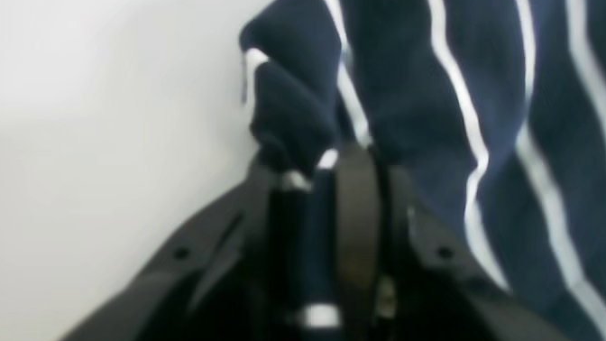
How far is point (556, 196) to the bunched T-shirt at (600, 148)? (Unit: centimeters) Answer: 2.1 cm
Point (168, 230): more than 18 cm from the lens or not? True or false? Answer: false
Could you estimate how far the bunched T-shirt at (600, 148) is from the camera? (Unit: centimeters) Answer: 14.4 cm
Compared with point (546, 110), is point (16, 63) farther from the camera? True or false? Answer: false
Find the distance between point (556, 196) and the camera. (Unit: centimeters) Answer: 13.9 cm
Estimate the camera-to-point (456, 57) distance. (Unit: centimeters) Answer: 12.1 cm
